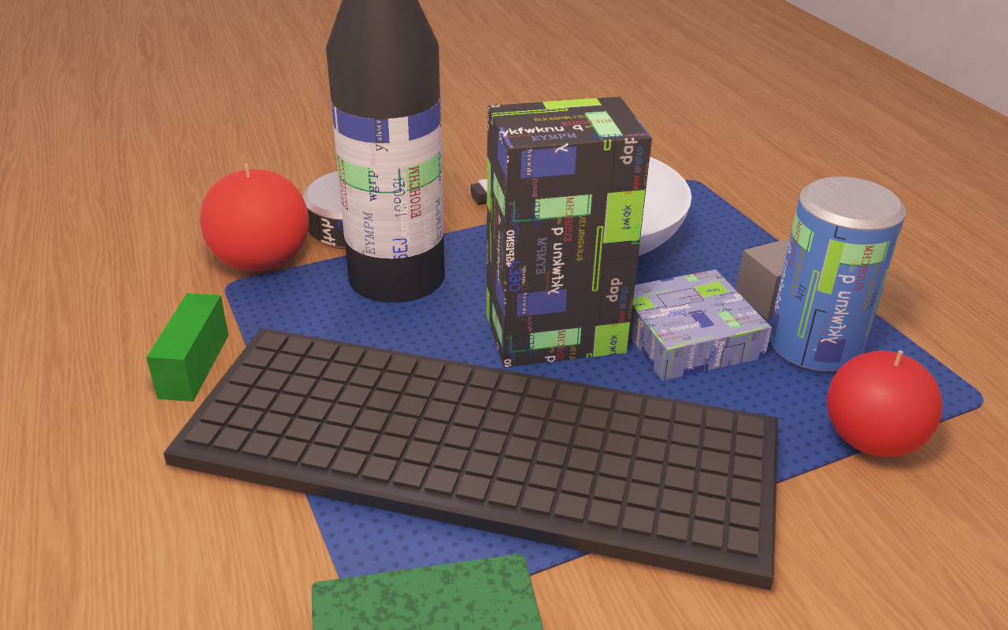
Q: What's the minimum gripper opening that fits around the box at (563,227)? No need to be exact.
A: 0.10 metres.
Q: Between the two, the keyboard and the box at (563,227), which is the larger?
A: The keyboard.
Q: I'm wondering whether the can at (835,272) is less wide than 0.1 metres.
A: Yes.
